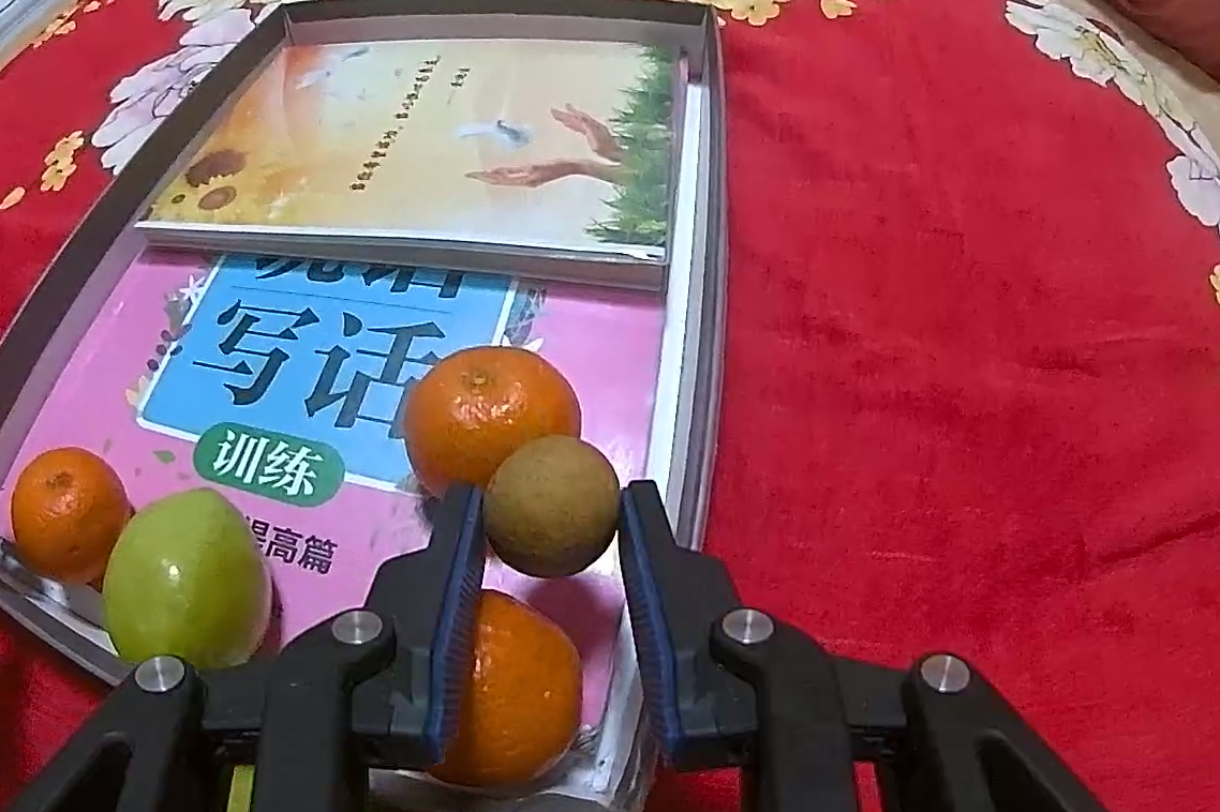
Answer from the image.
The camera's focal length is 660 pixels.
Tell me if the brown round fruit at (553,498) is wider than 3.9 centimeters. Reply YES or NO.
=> NO
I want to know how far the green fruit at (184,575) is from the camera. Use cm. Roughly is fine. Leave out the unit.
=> 12
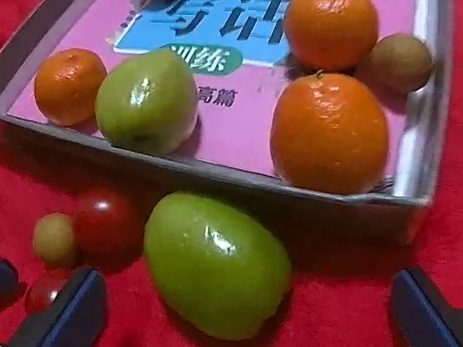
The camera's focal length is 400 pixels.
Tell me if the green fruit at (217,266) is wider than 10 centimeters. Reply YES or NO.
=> NO
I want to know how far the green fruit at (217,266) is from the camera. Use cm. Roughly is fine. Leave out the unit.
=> 11
